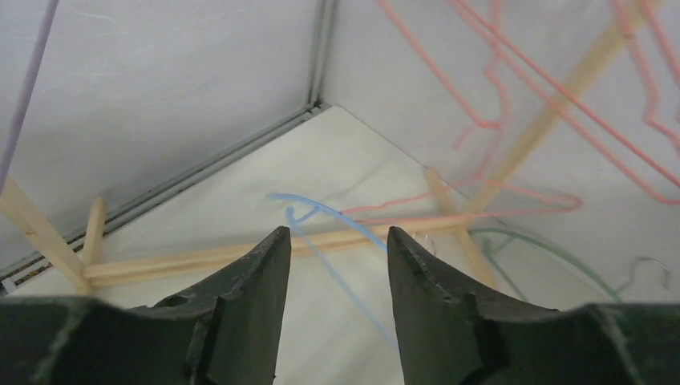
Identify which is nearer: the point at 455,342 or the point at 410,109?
the point at 455,342

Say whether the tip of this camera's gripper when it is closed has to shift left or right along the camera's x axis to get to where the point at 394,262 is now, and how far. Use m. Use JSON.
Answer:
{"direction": "right", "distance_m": 0.021}

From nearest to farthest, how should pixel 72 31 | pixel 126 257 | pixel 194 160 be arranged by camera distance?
pixel 72 31
pixel 126 257
pixel 194 160

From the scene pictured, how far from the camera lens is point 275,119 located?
0.786 metres

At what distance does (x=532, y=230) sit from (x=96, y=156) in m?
0.743

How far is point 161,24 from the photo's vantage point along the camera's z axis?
1.522ft

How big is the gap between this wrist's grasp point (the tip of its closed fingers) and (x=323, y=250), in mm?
431

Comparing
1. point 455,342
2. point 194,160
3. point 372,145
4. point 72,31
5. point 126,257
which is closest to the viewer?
point 455,342

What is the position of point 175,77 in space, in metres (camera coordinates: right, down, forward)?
(-0.258, -0.177, 0.528)

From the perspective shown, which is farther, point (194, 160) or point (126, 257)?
point (194, 160)

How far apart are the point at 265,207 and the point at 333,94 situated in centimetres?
34.5

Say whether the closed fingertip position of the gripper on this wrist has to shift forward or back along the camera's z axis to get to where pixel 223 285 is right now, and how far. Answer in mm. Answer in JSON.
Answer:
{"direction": "back", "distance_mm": 65}

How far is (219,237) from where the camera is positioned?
0.555m

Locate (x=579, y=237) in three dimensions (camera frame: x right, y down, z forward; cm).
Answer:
(40.7, 7.6, 59.0)

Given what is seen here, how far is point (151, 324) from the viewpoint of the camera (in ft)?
0.139

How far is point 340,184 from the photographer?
668mm

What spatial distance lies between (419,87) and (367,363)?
48.2cm

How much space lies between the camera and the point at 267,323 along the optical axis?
0.099 metres

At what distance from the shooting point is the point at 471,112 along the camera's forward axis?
1.994 feet

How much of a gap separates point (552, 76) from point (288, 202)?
45.9 cm

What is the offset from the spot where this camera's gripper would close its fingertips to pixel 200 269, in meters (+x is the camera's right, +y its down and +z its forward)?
(-0.209, 0.096, 0.360)

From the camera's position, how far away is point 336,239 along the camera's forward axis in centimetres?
56.8

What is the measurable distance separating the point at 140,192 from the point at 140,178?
33mm

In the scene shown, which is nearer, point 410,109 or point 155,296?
point 155,296

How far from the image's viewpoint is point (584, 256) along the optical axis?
0.602 meters

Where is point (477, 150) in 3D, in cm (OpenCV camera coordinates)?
(24.8, -7.8, 63.7)

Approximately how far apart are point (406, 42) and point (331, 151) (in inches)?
9.82
